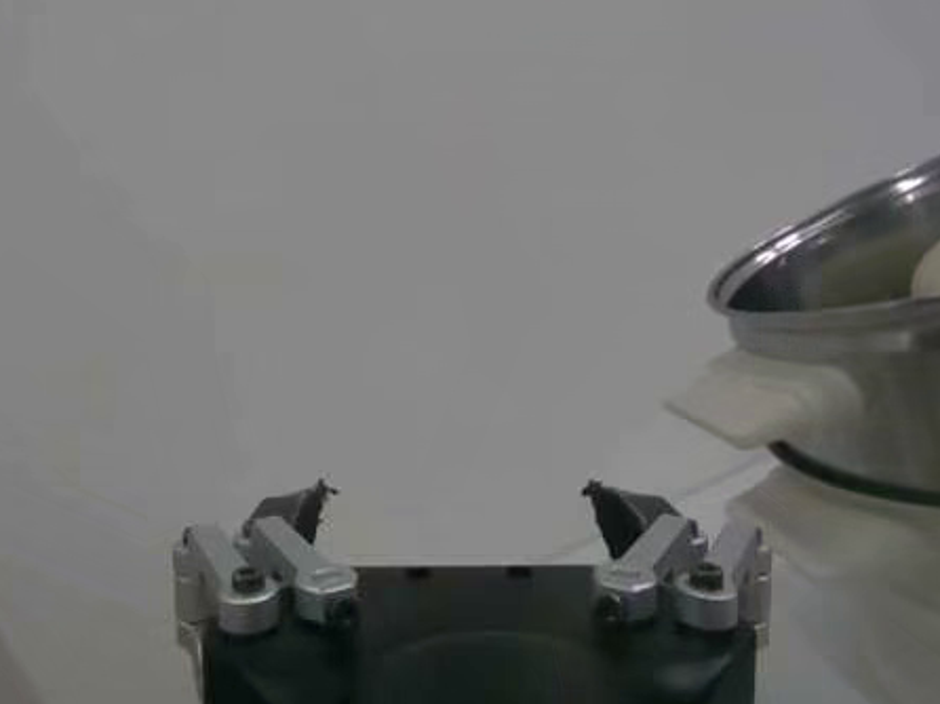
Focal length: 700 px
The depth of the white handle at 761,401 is 26.3 centimetres.
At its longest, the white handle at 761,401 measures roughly 6.9 centimetres.
